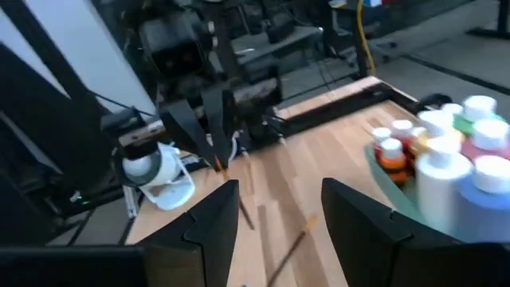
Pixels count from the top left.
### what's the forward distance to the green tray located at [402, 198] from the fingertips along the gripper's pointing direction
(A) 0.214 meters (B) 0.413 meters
A

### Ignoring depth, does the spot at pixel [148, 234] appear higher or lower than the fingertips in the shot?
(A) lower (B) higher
A

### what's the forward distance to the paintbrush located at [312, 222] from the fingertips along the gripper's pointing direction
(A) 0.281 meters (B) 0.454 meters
A

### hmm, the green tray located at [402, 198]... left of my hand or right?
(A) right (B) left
A

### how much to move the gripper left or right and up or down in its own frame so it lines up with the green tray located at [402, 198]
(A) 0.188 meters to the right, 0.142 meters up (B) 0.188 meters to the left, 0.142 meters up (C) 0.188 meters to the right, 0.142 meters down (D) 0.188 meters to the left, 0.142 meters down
C

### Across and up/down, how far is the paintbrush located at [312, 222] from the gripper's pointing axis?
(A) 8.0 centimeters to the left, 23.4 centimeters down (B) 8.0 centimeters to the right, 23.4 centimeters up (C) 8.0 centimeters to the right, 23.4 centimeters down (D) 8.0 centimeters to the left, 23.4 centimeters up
C

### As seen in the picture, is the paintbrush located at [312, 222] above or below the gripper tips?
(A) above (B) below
B

